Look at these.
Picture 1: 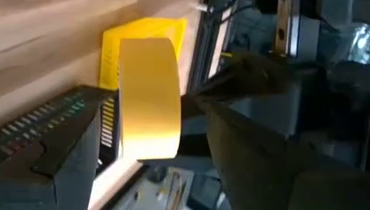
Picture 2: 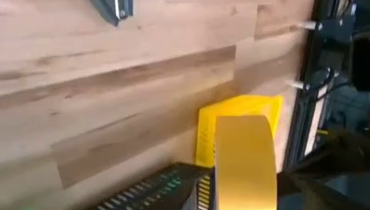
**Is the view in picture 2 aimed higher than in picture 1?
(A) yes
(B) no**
A

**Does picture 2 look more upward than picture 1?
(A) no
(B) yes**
B

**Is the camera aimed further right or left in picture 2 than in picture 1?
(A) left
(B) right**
A

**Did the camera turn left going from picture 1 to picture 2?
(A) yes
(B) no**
A

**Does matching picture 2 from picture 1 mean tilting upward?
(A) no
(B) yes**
B

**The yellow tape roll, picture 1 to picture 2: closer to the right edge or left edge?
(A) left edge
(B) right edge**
B

